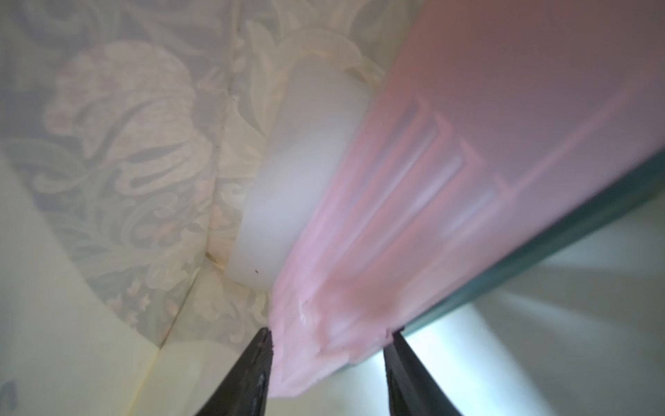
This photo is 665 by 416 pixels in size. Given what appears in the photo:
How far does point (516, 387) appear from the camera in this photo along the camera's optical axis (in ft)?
0.299

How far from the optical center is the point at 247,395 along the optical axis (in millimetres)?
67

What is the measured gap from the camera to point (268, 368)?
88 mm

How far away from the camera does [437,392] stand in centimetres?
6.3

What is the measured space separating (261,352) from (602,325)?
0.112 m

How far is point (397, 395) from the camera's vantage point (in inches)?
3.13

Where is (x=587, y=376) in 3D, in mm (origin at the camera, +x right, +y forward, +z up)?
(85, 76, -52)

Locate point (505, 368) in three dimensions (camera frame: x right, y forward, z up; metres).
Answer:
(0.073, 0.095, -0.062)

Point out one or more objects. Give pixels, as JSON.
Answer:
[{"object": "pink pencil case", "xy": [450, 162]}]

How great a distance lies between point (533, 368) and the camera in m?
0.088

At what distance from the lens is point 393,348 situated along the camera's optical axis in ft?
0.269

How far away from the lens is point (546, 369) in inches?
3.33
